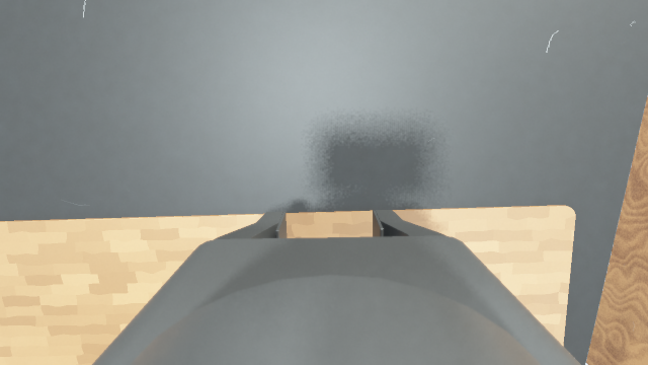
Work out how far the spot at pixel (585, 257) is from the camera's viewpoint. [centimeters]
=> 30.0 centimetres
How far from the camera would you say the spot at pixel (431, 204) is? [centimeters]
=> 29.3 centimetres
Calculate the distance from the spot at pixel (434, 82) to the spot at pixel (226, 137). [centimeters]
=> 16.0 centimetres
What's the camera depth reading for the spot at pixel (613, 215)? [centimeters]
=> 29.3 centimetres
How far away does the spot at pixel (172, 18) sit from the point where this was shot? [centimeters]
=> 27.0 centimetres
